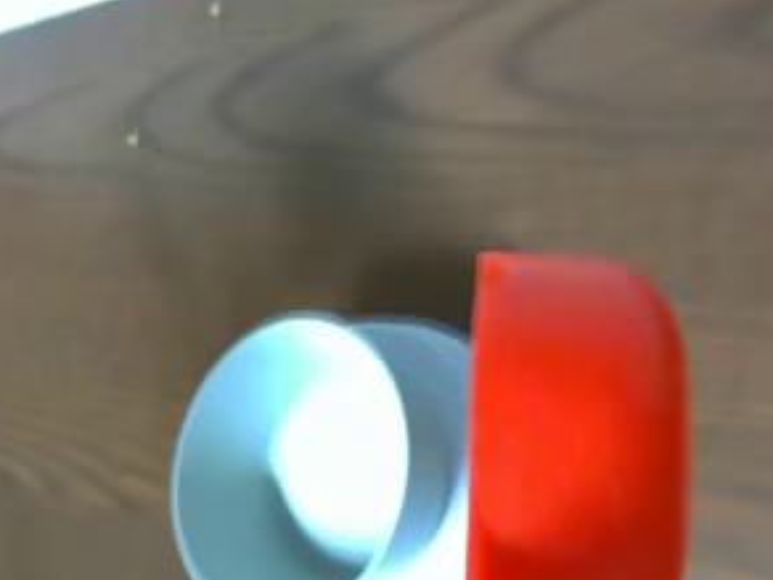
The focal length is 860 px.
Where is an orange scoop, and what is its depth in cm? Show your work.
Location: (578, 361)
Opposite edges: (472, 457), (686, 461)
Size in the image = √((686 − 472)² + (461 − 457)²) = 214 px
Real size ≈ 2.8 cm
Distance from the camera = focal length × real size / size in the image = 860 × 2.8 / 214 = 11.3 cm
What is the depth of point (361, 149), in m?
0.455
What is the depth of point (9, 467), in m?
0.573
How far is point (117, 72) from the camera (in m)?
0.590
